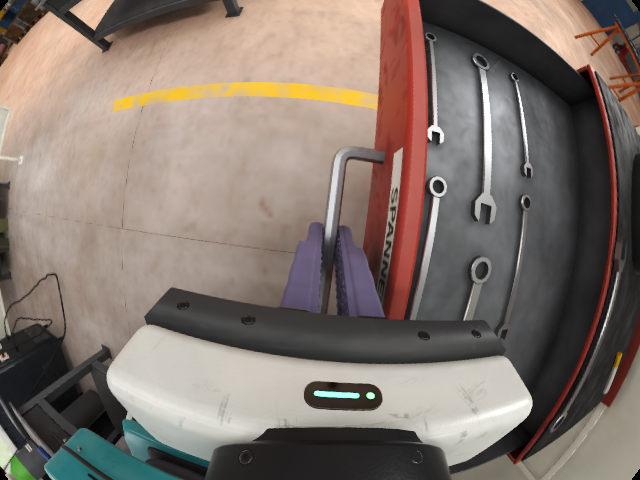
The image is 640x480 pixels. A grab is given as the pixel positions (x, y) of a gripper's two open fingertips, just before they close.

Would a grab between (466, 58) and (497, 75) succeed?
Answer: No

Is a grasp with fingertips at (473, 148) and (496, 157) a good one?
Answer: Yes

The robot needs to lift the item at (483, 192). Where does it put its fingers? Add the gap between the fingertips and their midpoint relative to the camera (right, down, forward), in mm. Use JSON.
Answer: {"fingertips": [[470, 116], [497, 136]], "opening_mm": 44, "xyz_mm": [196, -135, 212]}

